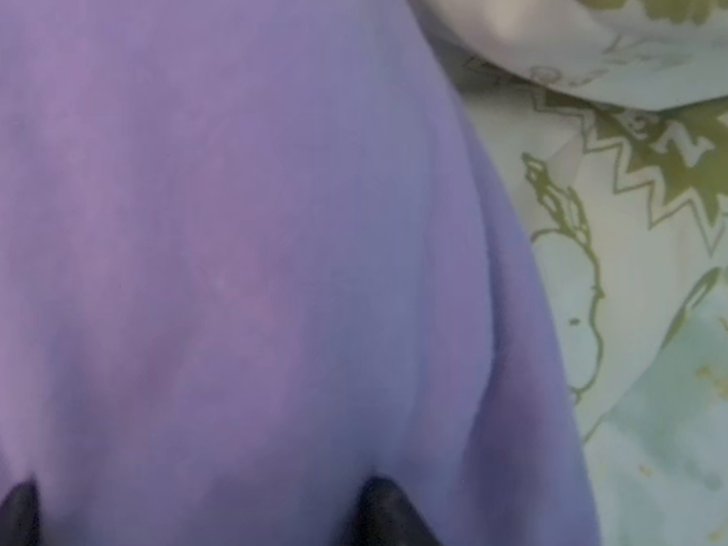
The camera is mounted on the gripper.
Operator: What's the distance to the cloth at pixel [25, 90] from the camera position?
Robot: 73 mm
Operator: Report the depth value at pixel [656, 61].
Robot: 122 mm
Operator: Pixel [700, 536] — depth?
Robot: 190 mm
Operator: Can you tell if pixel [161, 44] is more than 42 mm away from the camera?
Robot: yep
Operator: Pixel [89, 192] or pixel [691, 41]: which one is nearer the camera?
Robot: pixel [89, 192]
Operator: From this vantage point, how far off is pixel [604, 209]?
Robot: 152 mm
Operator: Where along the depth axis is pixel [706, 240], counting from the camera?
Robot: 160 mm
